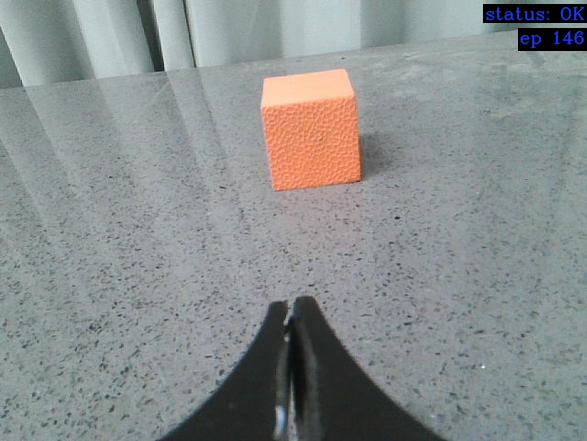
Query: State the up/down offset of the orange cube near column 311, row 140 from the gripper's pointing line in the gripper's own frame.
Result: up by 1.2 centimetres
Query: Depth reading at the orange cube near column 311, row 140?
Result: 28.7 centimetres
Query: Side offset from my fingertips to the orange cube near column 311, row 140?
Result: right by 0.9 centimetres
